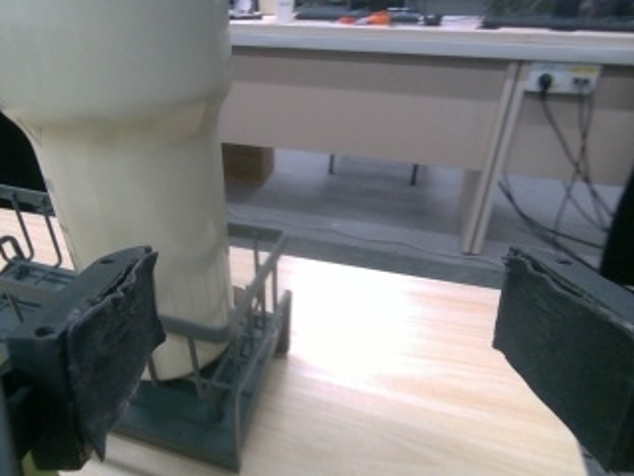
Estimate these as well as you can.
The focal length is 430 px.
- How far is the surface at (329, 112) from the surface at (561, 102)? No need to be exact.
- 70 cm
- how far away is the surface at (135, 375) from the camera in this shot
No need to be exact.
- 8 cm
- between the surface at (329, 112) and the surface at (470, 365) which is further from camera
- The surface at (329, 112)
- depth of the surface at (512, 40)
No need to be exact.
- 126 cm
- Could you work out the distance between the surface at (278, 44) and the surface at (470, 365)? No need to be exact.
- 133 cm
- distance camera the surface at (387, 181)
No need to be exact.
- 219 cm
- How far is the surface at (561, 102) from where the picture was taken? No need to be exact.
- 131 cm
- Please report the distance between the lens and the surface at (278, 44). No need to be exact.
- 140 cm
